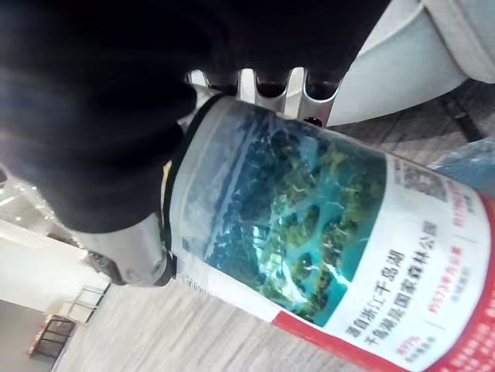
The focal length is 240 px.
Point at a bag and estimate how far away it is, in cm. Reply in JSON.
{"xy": [354, 248], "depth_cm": 6.8}
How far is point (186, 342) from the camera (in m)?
1.057
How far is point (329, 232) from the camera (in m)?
0.071
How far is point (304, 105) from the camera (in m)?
0.114
